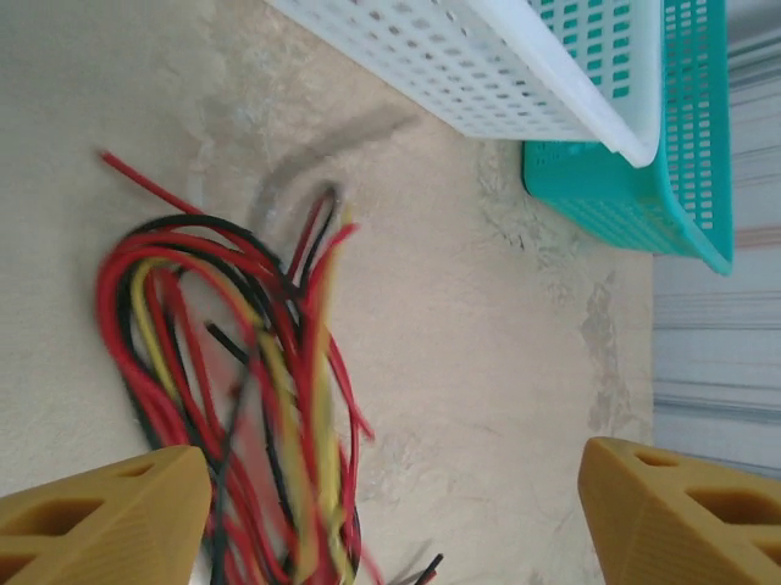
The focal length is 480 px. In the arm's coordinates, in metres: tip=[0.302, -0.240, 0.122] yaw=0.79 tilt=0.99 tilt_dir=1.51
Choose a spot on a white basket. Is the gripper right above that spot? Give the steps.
White basket: at (503, 67)
Going straight down, the gripper lands at: (167, 414)
Gap right in the image ≈ 0.090 m
Gap up in the image ≈ 0.136 m
Image right, in the arm's axes = (cos(yaw), sin(yaw)) = (cos(0.79), sin(0.79)) = (0.704, 0.710)
Image up, in the arm's axes = (-sin(yaw), cos(yaw)) = (-0.710, 0.704)
Move = gap right * image right + gap up * image up = 0.090 * (0.704, 0.710) + 0.136 * (-0.710, 0.704) = (-0.033, 0.160) m
Goal = tip + move = (0.302, -0.240) + (-0.033, 0.160) = (0.269, -0.080) m
Length of the move = sqrt((-0.033)^2 + 0.160^2) = 0.163 m
Lined up (within 0.02 m)? 0.163 >= 0.02, so no
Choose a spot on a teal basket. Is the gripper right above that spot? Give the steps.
Teal basket: at (671, 206)
Going straight down, the gripper lands at: (167, 414)
Gap right in the image ≈ 0.242 m
Gap up in the image ≈ 0.108 m
Image right, in the arm's axes = (cos(yaw), sin(yaw)) = (cos(0.79), sin(0.79)) = (0.704, 0.710)
Image up, in the arm's axes = (-sin(yaw), cos(yaw)) = (-0.710, 0.704)
Move = gap right * image right + gap up * image up = 0.242 * (0.704, 0.710) + 0.108 * (-0.710, 0.704) = (0.094, 0.248) m
Goal = tip + move = (0.302, -0.240) + (0.094, 0.248) = (0.396, 0.008) m
Length of the move = sqrt(0.094^2 + 0.248^2) = 0.265 m
Lined up (within 0.02 m)? 0.265 >= 0.02, so no
